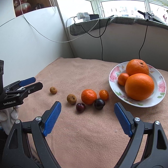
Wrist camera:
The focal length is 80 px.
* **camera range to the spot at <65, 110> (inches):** 8.2
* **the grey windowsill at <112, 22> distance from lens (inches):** 11.2
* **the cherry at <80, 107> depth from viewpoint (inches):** 7.4
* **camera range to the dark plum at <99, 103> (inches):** 6.9
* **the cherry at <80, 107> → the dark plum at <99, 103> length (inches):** 1.9
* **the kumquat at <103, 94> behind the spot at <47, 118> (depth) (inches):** 4.7
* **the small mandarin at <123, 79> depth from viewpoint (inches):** 7.5
